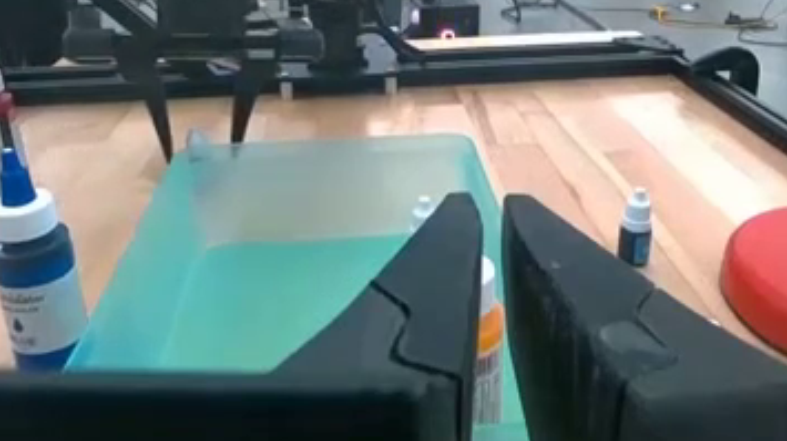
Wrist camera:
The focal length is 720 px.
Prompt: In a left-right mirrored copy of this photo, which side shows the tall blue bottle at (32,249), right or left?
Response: right

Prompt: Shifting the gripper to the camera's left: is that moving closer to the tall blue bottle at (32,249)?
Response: yes

